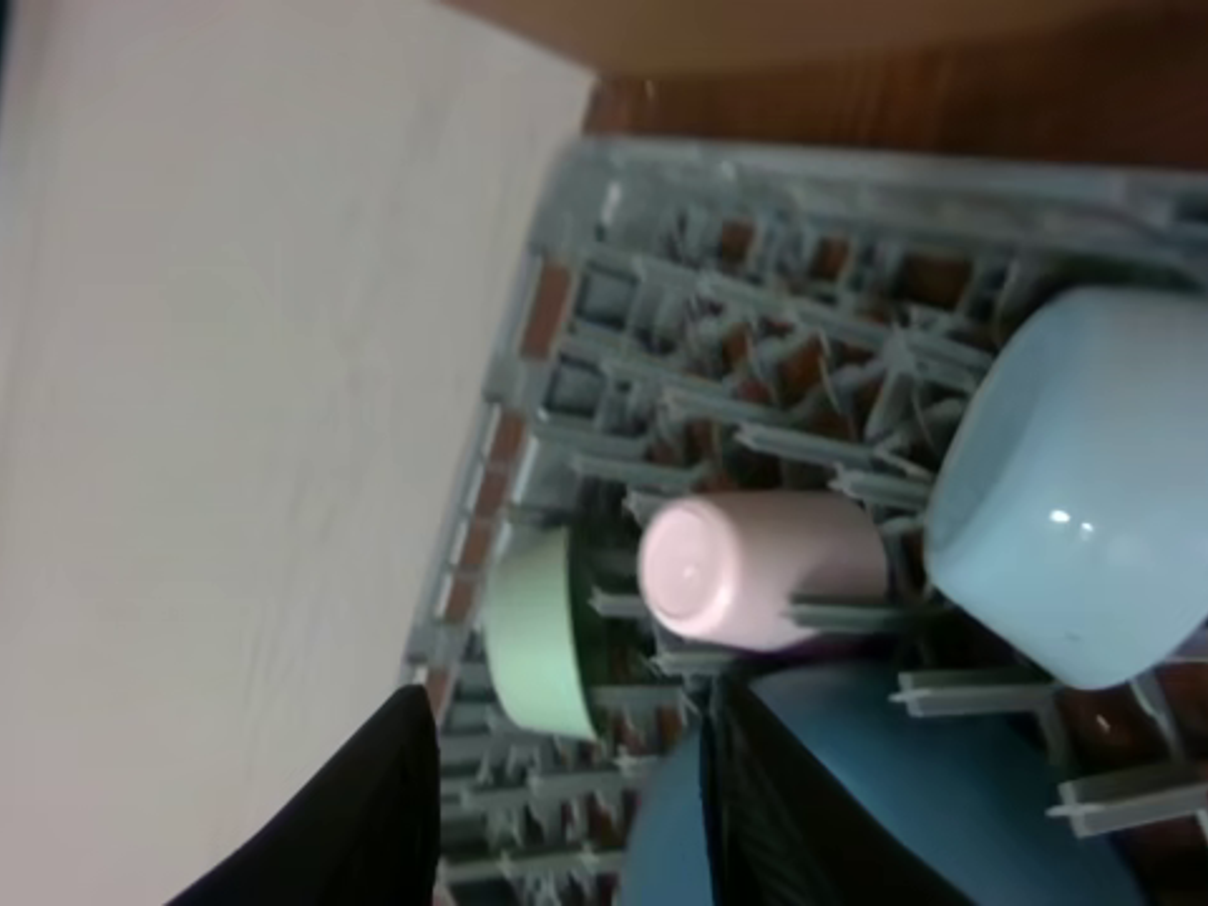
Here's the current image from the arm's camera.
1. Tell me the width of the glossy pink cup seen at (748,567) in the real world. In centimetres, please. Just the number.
6
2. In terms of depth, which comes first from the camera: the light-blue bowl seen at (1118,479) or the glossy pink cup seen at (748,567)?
light-blue bowl
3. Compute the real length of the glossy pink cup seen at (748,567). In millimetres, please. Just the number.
103
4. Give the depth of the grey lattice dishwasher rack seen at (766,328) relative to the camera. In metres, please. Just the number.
0.43
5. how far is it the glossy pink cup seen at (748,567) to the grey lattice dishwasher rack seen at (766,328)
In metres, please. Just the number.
0.17
